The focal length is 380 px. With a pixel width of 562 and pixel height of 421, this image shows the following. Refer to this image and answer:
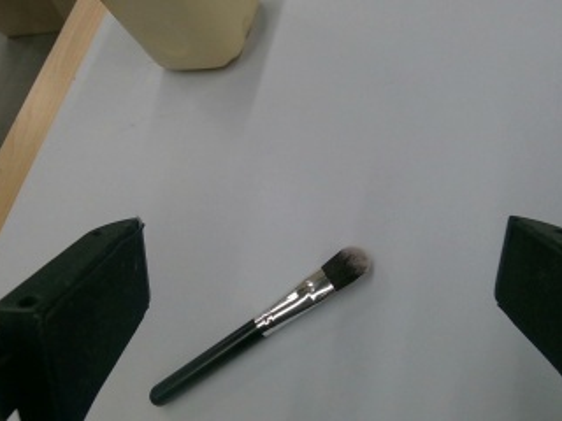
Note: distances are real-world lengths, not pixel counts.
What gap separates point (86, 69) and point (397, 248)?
1.091 ft

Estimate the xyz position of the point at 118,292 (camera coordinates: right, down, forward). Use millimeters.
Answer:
(-34, 17, 79)

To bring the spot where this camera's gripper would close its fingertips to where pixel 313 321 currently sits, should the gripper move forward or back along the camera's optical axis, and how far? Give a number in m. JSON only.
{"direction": "forward", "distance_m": 0.089}

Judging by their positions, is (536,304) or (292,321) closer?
(536,304)

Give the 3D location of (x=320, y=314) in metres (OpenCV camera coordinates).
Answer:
(0.021, 0.056, 0.203)

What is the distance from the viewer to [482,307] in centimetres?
17.8

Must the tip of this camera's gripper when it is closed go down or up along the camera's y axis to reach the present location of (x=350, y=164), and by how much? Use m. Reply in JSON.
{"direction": "up", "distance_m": 0.035}

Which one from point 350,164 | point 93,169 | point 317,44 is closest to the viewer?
point 350,164

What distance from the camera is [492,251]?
0.609 ft

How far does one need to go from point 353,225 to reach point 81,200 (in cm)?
21.5

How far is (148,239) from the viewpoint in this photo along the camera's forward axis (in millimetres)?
261

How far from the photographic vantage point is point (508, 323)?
0.17 metres

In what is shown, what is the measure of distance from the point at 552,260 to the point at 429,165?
14.1 cm

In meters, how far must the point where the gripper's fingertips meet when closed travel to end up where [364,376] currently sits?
0.11

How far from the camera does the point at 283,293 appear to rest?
214mm

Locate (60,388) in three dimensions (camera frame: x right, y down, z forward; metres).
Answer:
(-0.036, 0.029, 0.062)

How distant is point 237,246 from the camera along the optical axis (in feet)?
0.77

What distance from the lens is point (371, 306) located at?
0.642 ft

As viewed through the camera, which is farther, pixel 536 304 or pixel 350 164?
pixel 350 164

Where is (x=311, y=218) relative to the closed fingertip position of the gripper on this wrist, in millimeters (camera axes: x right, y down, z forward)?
(9, -3, 112)

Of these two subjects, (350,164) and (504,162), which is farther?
(350,164)

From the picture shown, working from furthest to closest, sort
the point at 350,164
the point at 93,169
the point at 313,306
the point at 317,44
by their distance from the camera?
the point at 93,169, the point at 317,44, the point at 350,164, the point at 313,306

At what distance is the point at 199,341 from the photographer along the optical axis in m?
0.22

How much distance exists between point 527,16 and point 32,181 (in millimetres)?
386

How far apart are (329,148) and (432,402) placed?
0.485ft

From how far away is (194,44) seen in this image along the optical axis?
0.27 meters

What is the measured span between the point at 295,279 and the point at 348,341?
0.04 metres
